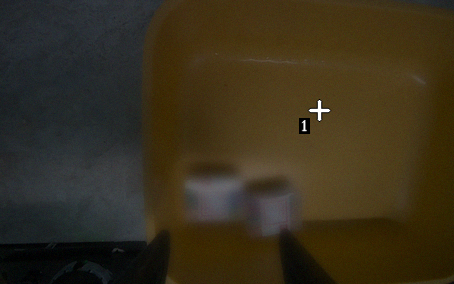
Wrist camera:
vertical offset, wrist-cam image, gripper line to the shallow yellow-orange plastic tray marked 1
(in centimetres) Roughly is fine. Up by 3 centimeters.
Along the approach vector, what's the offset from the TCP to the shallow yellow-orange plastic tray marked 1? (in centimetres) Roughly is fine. 14 centimeters.
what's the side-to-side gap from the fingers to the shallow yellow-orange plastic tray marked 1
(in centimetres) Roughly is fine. Right by 12 centimeters.
